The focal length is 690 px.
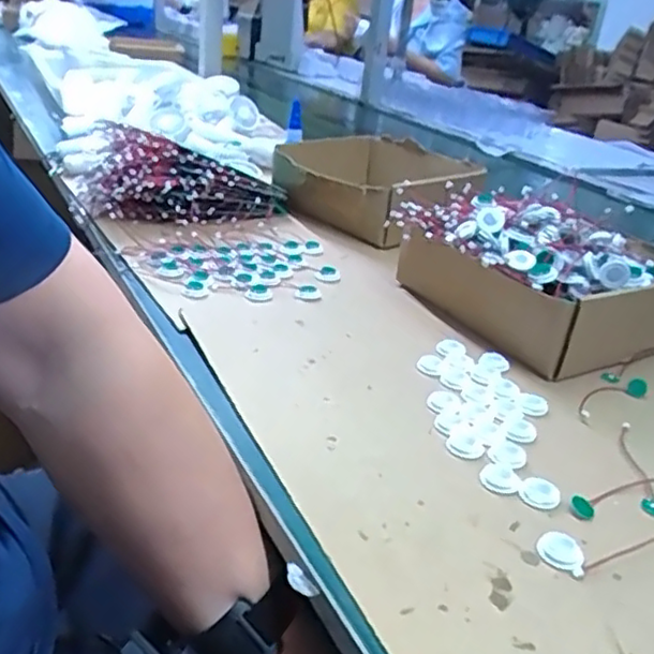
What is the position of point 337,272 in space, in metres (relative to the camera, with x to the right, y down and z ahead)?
(0.010, -0.053, 0.676)

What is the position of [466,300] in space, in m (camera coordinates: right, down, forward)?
(0.119, -0.022, 0.589)

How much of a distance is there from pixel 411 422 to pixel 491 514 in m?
0.093

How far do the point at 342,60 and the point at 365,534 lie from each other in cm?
207.5

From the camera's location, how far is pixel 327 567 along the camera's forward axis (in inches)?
13.40

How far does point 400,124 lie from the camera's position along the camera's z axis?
166.1 centimetres

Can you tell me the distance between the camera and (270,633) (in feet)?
1.207

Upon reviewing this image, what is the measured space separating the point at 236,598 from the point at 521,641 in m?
0.146

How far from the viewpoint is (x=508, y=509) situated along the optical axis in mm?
392

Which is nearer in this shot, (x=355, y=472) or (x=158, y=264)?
(x=355, y=472)

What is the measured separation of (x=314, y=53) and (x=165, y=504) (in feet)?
7.002

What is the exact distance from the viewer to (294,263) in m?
0.688

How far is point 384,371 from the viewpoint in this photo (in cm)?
52.0

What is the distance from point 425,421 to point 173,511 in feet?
0.601

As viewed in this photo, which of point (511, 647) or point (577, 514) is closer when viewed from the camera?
point (511, 647)

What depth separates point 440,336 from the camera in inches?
22.74

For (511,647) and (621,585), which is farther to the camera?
(621,585)

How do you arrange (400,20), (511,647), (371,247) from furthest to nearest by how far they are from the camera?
(400,20), (371,247), (511,647)

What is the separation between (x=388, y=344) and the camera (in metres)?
0.559

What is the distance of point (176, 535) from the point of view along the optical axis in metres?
0.361

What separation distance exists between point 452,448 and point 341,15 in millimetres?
2632

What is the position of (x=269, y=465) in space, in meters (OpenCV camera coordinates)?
(-0.034, 0.082, 0.408)

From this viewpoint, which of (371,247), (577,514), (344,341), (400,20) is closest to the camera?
(577,514)
